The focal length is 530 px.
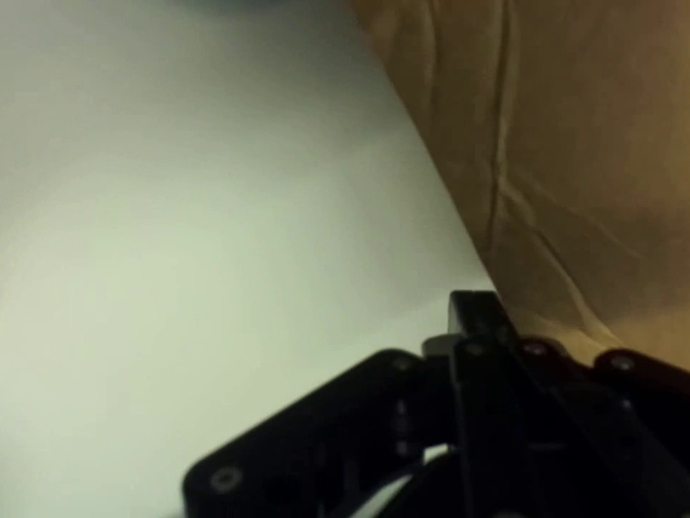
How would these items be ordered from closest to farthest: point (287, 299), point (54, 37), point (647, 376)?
point (647, 376) < point (54, 37) < point (287, 299)

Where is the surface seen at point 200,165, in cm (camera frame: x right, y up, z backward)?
(-6.7, 4.4, -25.2)

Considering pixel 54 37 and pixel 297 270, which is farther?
pixel 297 270

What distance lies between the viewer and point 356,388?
11.1cm

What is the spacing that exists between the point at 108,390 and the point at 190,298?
0.228ft

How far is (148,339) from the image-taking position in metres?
0.28

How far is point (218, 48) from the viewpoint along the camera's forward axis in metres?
0.23

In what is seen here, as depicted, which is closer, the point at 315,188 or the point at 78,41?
the point at 78,41

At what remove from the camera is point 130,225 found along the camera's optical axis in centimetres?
25.6

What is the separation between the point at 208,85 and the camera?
0.24 meters

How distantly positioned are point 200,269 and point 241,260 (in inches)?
0.84

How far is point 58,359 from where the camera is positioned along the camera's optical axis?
0.905 feet

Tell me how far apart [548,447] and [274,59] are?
7.95 inches

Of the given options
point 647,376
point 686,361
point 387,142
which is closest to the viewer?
point 647,376

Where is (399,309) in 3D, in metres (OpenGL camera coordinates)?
(0.034, -0.031, -0.320)

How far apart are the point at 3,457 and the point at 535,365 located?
0.971ft

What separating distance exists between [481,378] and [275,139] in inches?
7.04

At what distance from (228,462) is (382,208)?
0.21 metres

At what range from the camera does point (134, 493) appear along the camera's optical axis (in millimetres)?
329

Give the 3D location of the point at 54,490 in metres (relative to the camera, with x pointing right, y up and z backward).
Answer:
(-0.166, -0.133, -0.312)

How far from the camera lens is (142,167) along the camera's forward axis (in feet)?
0.81

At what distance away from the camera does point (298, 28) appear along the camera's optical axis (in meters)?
0.24

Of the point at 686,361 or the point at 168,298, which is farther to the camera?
the point at 168,298
